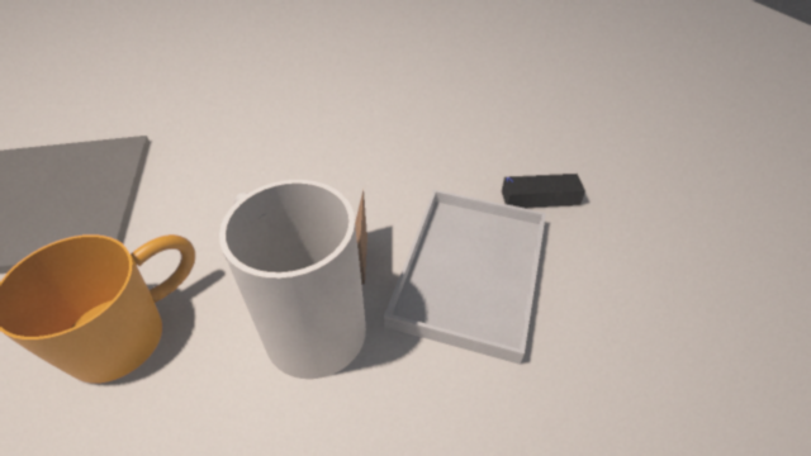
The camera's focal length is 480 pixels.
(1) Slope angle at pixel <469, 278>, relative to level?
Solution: 0°
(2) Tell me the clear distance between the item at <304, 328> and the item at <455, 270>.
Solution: 1.3 cm
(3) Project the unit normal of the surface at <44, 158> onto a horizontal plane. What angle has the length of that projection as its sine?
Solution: 0°
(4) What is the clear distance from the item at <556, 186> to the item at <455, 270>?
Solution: 0.9 cm
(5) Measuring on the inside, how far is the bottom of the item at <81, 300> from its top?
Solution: 6.1 cm
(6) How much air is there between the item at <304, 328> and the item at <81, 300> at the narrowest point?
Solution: 3.7 cm
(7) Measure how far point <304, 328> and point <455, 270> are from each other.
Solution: 14.2 cm
